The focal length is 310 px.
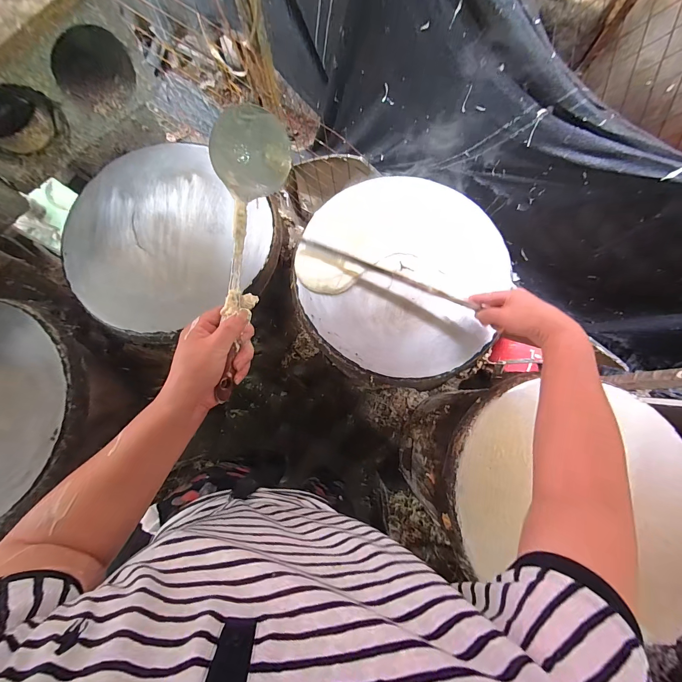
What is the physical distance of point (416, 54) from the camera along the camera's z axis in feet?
3.012

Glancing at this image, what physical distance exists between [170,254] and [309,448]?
1.019 m

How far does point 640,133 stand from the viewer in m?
0.800

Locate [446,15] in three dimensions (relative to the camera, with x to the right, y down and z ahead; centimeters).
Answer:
(27.6, -85.7, 80.6)

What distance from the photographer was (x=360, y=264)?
0.513m

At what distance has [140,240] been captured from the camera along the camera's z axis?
21.48 inches

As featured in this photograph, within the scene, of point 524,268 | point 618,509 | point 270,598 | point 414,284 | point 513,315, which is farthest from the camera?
point 524,268

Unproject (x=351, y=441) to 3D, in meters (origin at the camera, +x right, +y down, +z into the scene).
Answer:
(0.045, 0.434, 1.330)

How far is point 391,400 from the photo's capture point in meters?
0.980

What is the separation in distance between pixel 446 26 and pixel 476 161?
373 mm

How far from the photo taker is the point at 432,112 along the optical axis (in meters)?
1.030

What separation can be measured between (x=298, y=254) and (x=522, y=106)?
84.0cm

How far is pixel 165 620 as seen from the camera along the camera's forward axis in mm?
197

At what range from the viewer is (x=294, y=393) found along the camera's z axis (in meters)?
1.367

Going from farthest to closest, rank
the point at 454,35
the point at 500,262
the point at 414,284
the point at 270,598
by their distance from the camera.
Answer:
the point at 454,35 > the point at 500,262 > the point at 414,284 > the point at 270,598

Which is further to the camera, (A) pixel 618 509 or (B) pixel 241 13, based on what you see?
(B) pixel 241 13

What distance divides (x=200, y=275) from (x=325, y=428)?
0.959m

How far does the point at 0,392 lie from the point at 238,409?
2.792 feet

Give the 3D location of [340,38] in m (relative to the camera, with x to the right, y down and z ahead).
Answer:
(-0.001, -0.984, 0.996)

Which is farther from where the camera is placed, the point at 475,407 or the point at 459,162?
the point at 459,162

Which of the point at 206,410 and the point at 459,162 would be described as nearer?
the point at 206,410

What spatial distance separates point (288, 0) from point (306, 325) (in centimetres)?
123.1

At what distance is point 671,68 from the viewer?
2.487 ft
